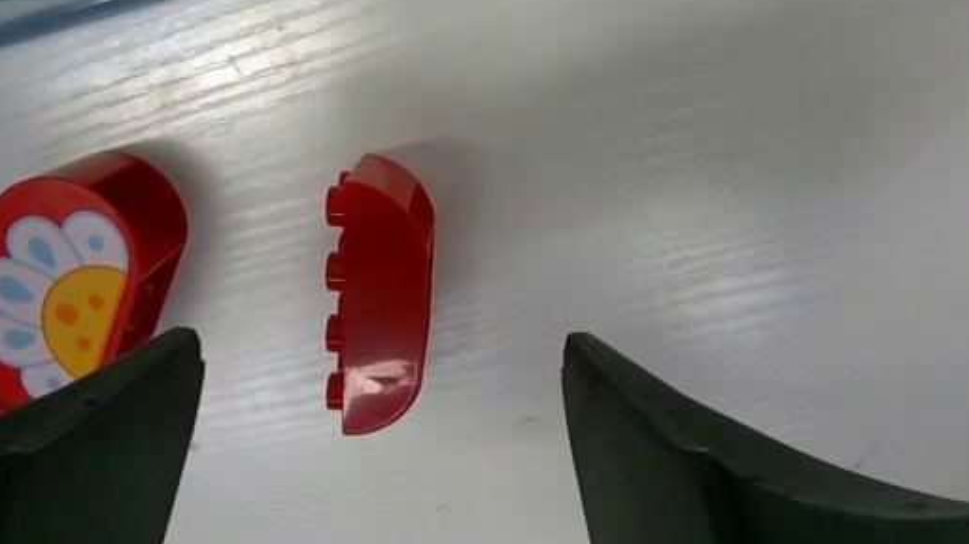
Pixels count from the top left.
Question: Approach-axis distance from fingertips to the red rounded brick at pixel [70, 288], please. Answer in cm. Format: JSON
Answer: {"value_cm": 2.3}

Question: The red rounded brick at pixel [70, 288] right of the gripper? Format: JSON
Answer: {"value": false}

